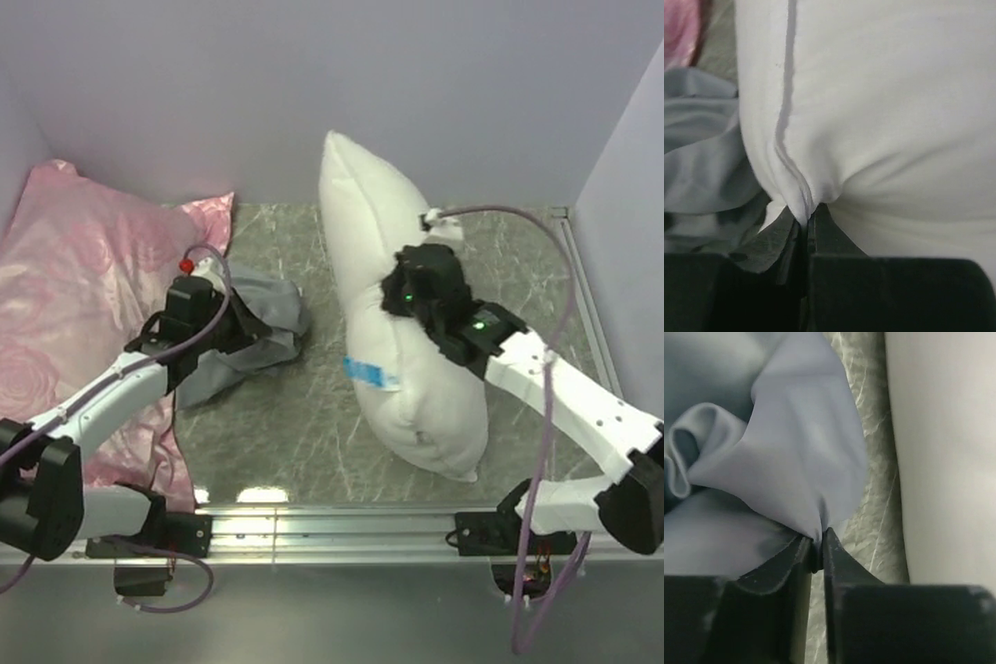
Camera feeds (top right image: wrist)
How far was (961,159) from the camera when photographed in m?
0.169

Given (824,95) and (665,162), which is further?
(665,162)

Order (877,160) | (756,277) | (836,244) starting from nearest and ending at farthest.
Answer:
(756,277) < (836,244) < (877,160)

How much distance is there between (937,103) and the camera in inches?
6.72

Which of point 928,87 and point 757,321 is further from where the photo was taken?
point 928,87

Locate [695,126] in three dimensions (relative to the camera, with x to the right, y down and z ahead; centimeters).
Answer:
(-18.5, -5.4, 41.2)

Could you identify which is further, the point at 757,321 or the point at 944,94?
the point at 944,94

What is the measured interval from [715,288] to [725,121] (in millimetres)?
432

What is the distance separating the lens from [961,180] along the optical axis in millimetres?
170

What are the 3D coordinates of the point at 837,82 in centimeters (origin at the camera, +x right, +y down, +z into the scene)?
(0.4, -4.8, 17.3)

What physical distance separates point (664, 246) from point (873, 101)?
1.109 ft

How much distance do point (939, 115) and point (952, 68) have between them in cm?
2.8

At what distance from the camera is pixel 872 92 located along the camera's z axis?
0.171 metres

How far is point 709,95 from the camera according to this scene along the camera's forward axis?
0.487 metres

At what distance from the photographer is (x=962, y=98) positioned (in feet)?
0.561

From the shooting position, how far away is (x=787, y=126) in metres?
0.164

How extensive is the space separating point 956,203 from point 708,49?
1.620 feet

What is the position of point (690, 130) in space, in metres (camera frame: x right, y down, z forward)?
(-0.188, -0.047, 0.406)

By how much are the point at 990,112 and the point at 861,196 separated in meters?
0.085

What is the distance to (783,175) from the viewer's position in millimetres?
143

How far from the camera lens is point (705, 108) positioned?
1.410ft

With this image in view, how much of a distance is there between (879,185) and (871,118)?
3.7cm

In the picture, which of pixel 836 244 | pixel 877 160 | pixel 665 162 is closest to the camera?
pixel 836 244
